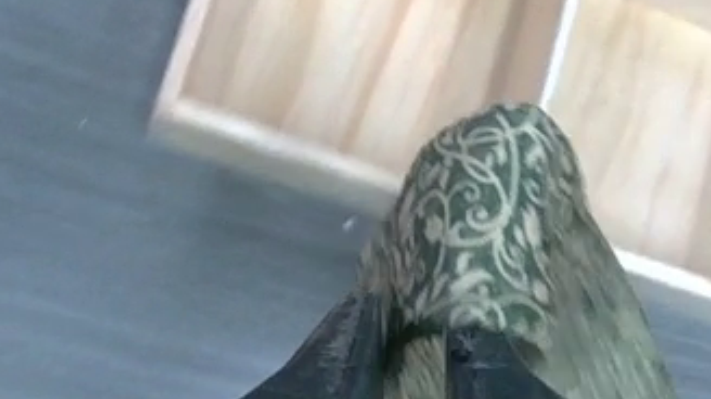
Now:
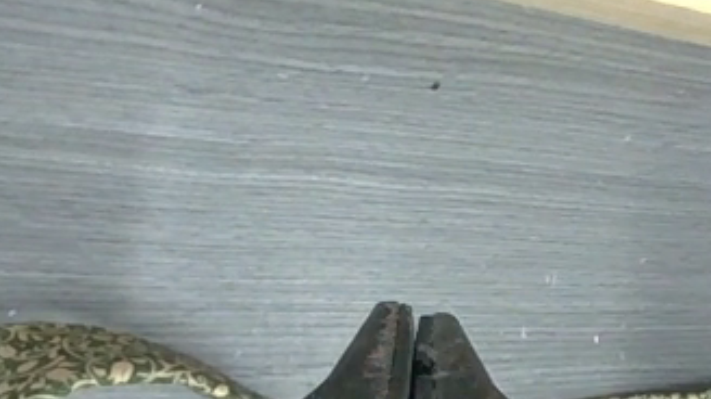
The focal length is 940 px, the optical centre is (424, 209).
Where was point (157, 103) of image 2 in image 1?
hidden
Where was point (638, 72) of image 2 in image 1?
out of view
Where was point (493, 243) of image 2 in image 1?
out of view
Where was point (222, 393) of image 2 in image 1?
out of view
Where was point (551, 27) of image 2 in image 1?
out of view
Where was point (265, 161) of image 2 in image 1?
out of view
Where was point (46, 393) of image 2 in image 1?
out of view
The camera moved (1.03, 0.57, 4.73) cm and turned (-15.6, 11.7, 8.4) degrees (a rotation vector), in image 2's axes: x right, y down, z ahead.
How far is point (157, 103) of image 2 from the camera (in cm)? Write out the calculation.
Match in image 1: hidden, so can't triangulate
Depth by eye ≈ 27.4 cm
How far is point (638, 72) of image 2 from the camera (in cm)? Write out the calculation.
Match in image 1: out of view, so can't triangulate
Depth by eye ≈ 35.9 cm
